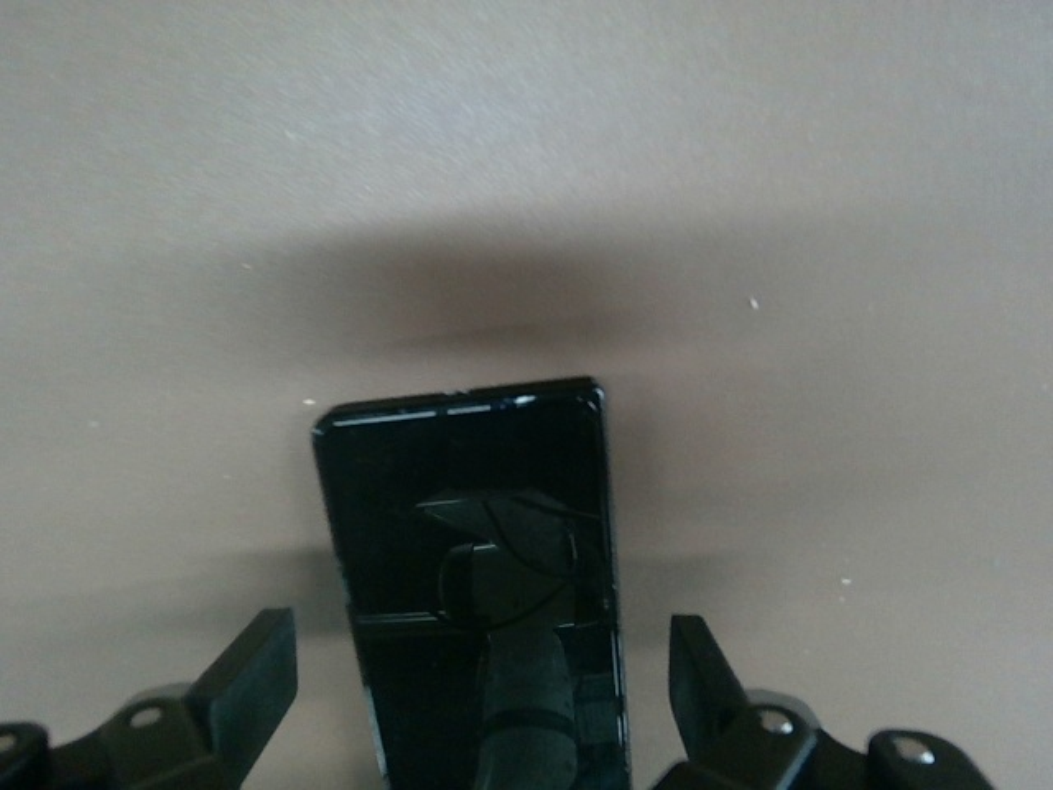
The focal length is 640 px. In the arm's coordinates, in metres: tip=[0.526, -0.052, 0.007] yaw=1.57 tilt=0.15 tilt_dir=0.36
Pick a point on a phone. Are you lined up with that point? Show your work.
Phone: at (468, 529)
Going straight down, the gripper lands at: (488, 623)
Gap right in the image: about -0.005 m
Gap up in the image: about 0.027 m
Image right, in the arm's axes = (cos(yaw), sin(yaw)) = (cos(1.57), sin(1.57)) = (0.001, 1.000)
Image up, in the arm's axes = (-sin(yaw), cos(yaw)) = (-1.000, 0.001)
Move = gap right * image right + gap up * image up = -0.005 * (0.001, 1.000) + 0.027 * (-1.000, 0.001) = (-0.027, -0.005) m
New position = tip + move = (0.526, -0.052) + (-0.027, -0.005) = (0.499, -0.057) m
Distance to move = sqrt((-0.027)^2 + (-0.005)^2) = 0.027 m
Lined up (within 0.02 m)? 0.027 >= 0.02, so no
